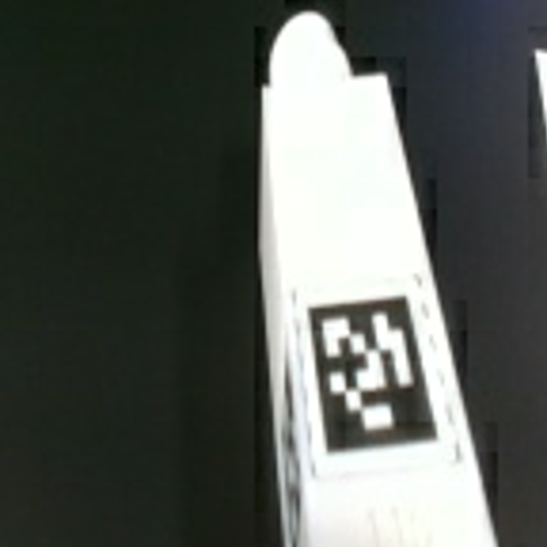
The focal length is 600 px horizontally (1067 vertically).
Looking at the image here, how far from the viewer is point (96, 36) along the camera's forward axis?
0.685ft

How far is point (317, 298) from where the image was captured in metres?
0.117

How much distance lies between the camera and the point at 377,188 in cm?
13.1

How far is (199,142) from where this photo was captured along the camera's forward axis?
18.6 cm

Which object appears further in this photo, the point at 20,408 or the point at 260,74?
the point at 260,74

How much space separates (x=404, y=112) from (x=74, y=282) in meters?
0.106

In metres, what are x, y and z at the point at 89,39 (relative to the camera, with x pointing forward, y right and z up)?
(0.208, -0.064, 0.046)

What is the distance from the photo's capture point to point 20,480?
134mm

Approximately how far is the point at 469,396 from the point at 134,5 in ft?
0.455

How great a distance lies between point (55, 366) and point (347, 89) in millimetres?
82

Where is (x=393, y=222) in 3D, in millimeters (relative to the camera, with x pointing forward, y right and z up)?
(127, 25, 6)

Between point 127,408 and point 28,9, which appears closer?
point 127,408

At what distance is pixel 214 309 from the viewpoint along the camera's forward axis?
158 millimetres

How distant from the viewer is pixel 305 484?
100mm

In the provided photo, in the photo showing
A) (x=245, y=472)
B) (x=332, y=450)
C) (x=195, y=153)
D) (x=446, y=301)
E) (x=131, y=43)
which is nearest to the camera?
(x=332, y=450)

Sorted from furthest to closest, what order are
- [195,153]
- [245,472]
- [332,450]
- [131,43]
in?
1. [131,43]
2. [195,153]
3. [245,472]
4. [332,450]

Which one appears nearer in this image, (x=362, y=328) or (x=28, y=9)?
(x=362, y=328)

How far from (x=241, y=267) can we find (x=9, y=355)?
0.203 ft

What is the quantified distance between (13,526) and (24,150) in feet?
0.255

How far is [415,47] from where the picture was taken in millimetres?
209

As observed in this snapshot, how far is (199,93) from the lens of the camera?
0.644 ft

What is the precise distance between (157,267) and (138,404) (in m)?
0.027

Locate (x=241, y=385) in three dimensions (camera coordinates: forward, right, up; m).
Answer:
(0.147, -0.008, -0.016)
